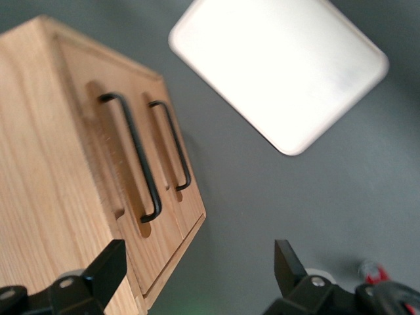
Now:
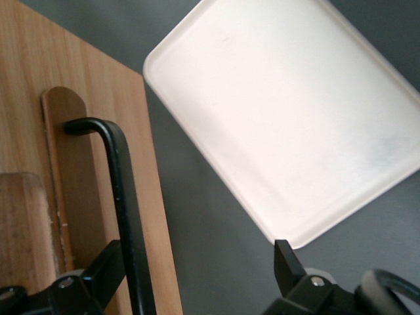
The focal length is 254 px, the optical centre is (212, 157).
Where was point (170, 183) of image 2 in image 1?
[201, 123]
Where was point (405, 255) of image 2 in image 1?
[366, 145]
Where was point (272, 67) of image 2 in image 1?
[268, 27]
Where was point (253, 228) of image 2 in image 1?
[266, 145]
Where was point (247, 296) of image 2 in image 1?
[267, 193]
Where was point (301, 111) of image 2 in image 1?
[291, 57]
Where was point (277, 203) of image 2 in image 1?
[281, 124]
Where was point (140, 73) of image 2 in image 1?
[167, 42]
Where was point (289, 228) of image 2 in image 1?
[291, 139]
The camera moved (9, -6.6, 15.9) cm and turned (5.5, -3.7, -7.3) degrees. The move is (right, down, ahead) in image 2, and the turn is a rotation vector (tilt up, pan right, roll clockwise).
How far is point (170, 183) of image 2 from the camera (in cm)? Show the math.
Same point in image 1: (201, 123)
Lens distortion: small
Without the rotation = (201, 123) rotated by (-5.5, 3.7, 7.3) degrees = (220, 147)
Shift in x = 220 - 170 = 50 px
Pixels from centre = 220 - 212 = 8 px
Depth = (focal length × move right - pixels from centre × move ahead) / shift = (254 × 9 - 8 × 15.9) / 50 = (2286 - 127.2) / 50 = 2158.8 / 50 = 43.2 cm
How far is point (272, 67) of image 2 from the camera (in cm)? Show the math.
Same point in image 1: (268, 27)
Lens distortion: small
Without the rotation = (268, 27) rotated by (-5.5, 3.7, 7.3) degrees = (297, 63)
Shift in x = 297 - 272 = 25 px
Pixels from centre = 297 - 212 = 85 px
Depth = (focal length × move right - pixels from centre × move ahead) / shift = (254 × 9 - 85 × 15.9) / 25 = (2286 - 1351.5) / 25 = 934.5 / 25 = 37.4 cm
